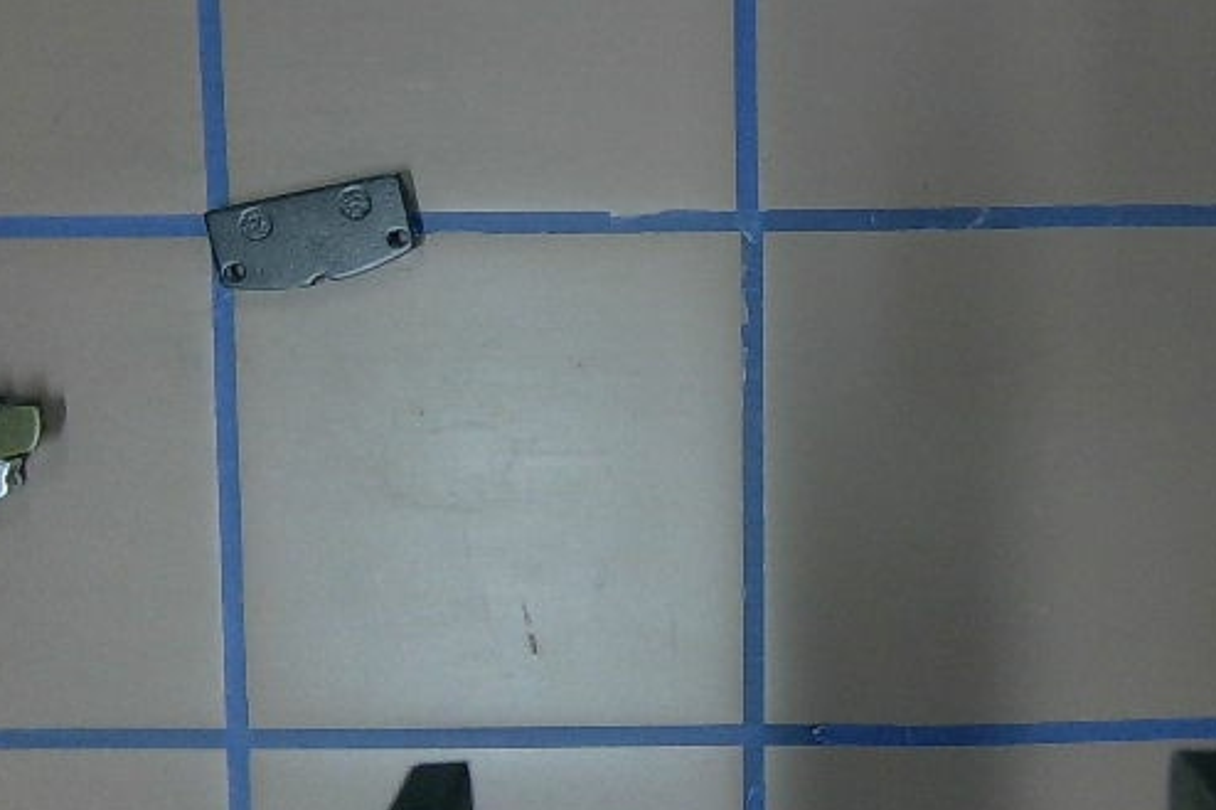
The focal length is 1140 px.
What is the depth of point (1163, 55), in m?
0.510
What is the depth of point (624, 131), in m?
0.513
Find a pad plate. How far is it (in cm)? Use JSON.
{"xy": [313, 232], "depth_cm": 50.7}
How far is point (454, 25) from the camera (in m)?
0.509
